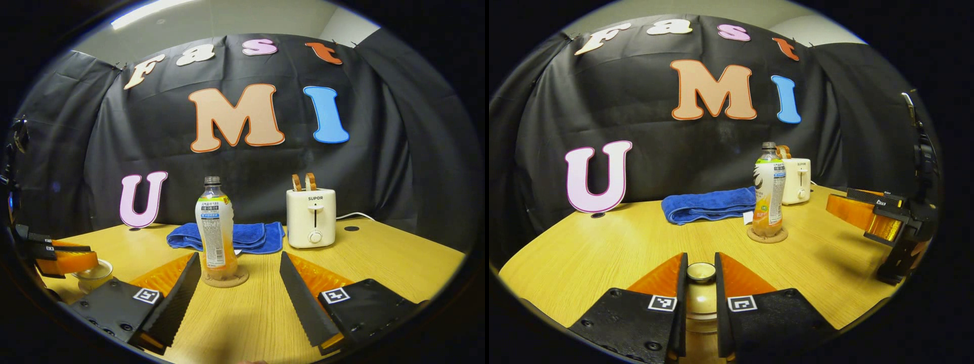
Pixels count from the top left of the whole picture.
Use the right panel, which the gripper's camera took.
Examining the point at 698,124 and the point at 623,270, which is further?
the point at 698,124

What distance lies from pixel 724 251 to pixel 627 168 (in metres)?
0.496

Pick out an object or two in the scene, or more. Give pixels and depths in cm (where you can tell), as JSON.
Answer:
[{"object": "teacup lid", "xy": [701, 272]}, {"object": "bottle", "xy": [769, 195], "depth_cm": 27.0}]

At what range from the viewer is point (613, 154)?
0.476 m

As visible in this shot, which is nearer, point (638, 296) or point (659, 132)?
point (638, 296)

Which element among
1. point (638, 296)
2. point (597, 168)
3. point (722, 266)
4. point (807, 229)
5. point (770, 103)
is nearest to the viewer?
point (638, 296)

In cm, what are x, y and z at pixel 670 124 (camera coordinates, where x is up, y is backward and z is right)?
(24.5, -53.6, -21.6)

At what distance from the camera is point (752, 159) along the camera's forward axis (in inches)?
26.44

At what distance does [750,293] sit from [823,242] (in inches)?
9.67

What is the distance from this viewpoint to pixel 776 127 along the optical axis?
66.7 cm

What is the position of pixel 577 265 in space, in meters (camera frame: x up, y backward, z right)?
(-0.164, -0.141, -0.248)

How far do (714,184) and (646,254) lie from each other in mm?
449

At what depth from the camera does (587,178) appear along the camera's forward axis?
44.4 centimetres

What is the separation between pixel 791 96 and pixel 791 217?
640 millimetres

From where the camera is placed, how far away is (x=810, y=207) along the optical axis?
464 mm

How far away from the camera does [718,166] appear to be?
0.643m

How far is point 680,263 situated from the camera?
12.6 cm

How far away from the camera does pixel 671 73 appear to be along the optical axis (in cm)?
47.7
